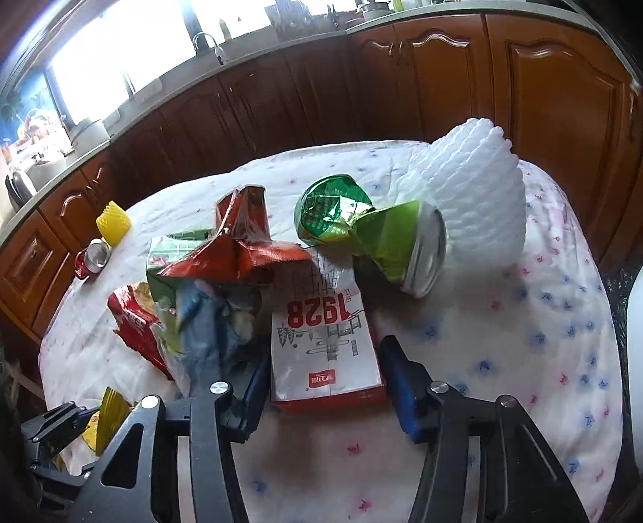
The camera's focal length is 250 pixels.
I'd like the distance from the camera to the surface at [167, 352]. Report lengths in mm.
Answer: About 98 mm.
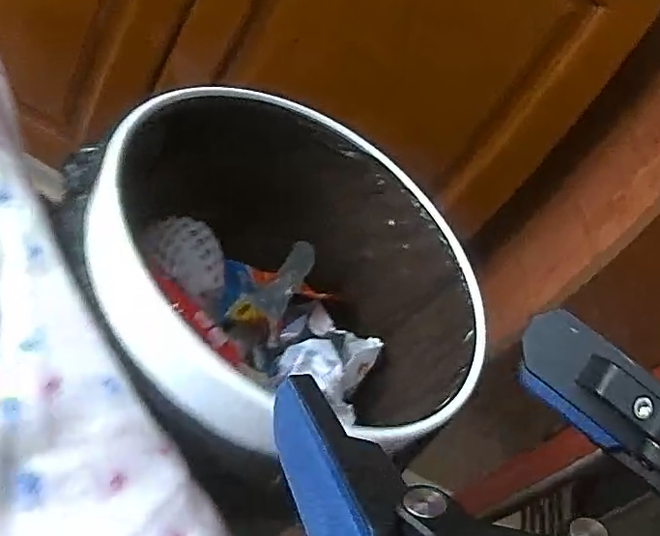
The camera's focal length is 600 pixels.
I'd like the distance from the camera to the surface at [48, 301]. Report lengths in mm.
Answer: About 189 mm.
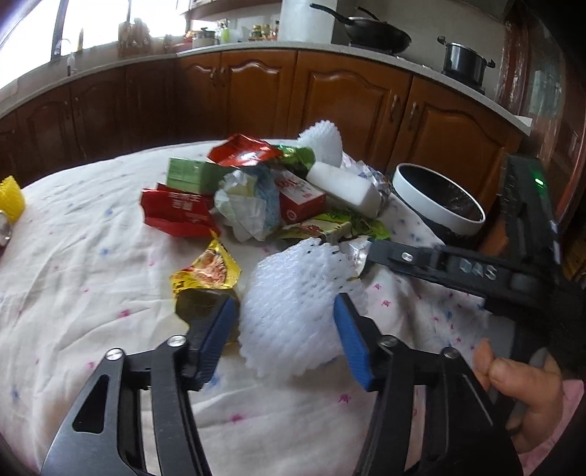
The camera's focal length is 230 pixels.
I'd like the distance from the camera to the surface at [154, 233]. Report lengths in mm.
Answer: About 200 mm.
